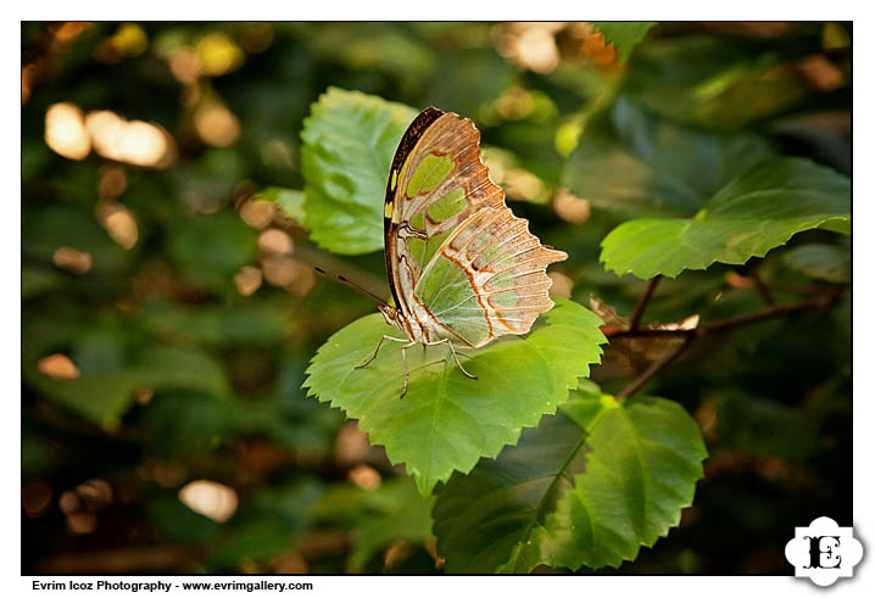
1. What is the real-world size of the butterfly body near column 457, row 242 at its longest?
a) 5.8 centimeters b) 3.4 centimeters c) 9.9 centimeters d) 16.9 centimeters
a
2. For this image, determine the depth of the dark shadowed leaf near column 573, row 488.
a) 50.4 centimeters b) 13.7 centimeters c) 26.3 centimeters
c
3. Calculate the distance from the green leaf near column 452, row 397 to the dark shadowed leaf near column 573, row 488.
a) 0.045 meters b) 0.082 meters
a
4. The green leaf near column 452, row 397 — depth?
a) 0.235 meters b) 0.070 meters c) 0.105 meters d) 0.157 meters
a
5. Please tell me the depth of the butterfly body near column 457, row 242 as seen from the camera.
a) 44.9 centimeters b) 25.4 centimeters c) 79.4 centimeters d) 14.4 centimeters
b
